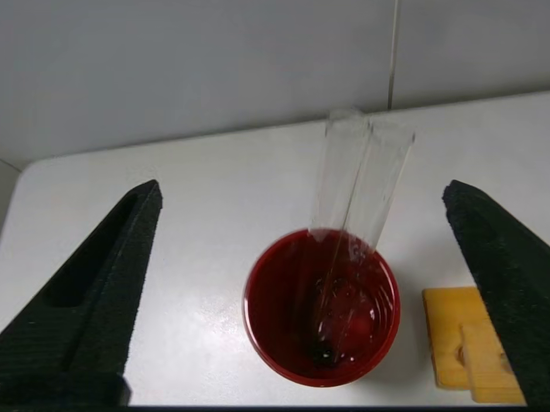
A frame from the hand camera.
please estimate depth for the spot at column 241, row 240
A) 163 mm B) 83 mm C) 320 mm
C)
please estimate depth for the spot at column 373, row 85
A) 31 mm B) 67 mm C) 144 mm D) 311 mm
D)
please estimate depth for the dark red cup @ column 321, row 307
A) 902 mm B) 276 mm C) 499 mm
B)
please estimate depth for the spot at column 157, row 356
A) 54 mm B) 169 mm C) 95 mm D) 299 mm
D)
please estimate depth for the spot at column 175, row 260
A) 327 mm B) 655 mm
A)
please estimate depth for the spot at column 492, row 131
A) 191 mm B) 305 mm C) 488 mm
B)
